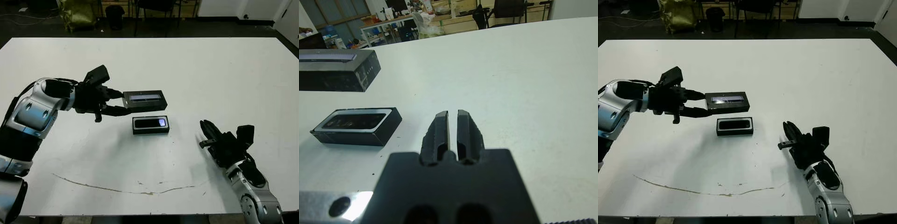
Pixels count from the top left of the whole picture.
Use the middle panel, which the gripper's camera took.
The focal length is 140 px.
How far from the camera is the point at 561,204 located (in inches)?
3.68

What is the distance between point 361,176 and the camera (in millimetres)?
138

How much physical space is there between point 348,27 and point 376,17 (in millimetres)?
1264

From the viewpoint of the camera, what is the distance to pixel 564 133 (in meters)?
0.14

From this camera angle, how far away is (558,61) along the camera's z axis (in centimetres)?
24.4

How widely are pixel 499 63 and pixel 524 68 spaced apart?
52 mm

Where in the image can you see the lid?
(336, 68)

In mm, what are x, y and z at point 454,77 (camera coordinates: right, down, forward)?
(2, -84, 273)

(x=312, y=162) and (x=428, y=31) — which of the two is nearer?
(x=312, y=162)

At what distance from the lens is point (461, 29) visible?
223.1 cm

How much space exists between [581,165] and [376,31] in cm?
473.3

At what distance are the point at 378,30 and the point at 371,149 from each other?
4540 mm

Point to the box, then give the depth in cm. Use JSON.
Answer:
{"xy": [357, 127], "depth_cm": 16.4}

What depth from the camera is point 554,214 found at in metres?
0.09

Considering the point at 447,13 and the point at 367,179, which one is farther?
the point at 447,13

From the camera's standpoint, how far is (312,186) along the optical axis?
13.7cm

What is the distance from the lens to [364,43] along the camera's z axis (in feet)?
11.64

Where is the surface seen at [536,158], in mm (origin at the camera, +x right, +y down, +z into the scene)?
(73, 34, 121)

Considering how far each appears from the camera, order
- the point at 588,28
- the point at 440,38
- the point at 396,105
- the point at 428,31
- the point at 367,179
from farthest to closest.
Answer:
1. the point at 428,31
2. the point at 440,38
3. the point at 588,28
4. the point at 396,105
5. the point at 367,179
